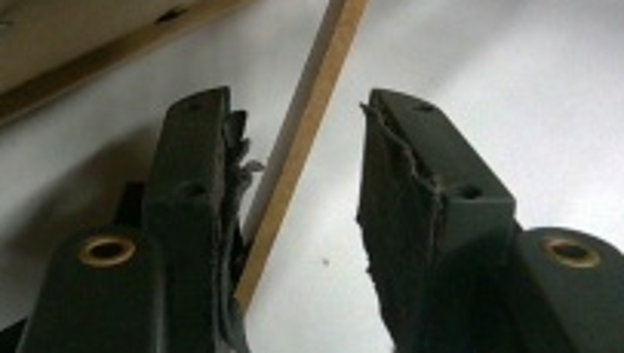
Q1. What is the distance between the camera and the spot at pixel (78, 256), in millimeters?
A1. 67 mm

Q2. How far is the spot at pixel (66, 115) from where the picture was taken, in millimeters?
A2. 128 mm

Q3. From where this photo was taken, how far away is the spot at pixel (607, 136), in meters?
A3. 0.197 m

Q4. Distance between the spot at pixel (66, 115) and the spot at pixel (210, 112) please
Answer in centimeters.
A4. 4.7 cm

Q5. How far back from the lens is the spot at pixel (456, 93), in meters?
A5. 0.179 m

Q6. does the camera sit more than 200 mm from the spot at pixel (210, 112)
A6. no

